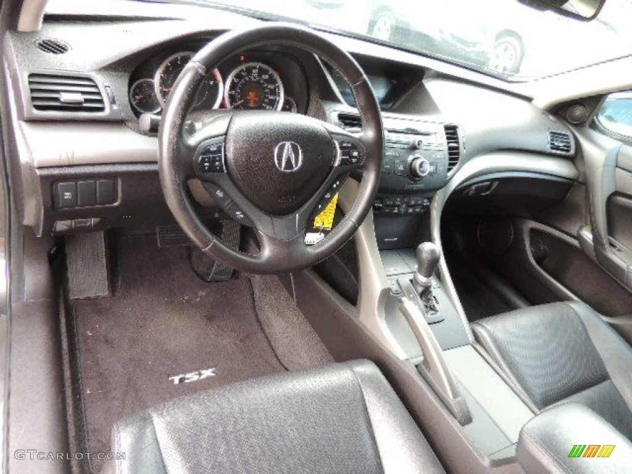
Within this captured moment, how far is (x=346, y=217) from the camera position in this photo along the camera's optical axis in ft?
4.04

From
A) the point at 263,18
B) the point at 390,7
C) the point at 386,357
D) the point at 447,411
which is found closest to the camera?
the point at 447,411

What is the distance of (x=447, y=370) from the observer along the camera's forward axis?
1.27 metres

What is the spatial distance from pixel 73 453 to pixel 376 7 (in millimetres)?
2224

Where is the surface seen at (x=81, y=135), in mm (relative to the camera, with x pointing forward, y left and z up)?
(1267, 576, 249)

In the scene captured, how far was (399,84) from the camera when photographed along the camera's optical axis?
6.71 ft

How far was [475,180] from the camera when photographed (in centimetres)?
203

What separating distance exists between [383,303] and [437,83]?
98 centimetres

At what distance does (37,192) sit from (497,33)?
3.15m

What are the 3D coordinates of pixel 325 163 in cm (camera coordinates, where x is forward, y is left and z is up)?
(120, -2, 17)

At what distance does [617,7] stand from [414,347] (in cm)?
174

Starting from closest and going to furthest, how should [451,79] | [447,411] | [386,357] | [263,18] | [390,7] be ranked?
[447,411], [386,357], [263,18], [451,79], [390,7]

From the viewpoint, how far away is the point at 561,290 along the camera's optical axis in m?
2.35

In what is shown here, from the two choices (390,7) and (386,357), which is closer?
(386,357)

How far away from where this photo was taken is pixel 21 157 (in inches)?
48.5

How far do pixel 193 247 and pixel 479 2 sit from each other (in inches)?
100

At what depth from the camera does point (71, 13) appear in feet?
4.48

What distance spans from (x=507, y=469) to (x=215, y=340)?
3.70 ft

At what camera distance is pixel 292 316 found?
1965mm

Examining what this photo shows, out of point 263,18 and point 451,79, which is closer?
point 263,18

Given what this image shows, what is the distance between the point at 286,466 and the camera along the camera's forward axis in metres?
1.02

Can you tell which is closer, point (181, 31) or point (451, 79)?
point (181, 31)

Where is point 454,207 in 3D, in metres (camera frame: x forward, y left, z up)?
(2.38, -0.64, 0.13)
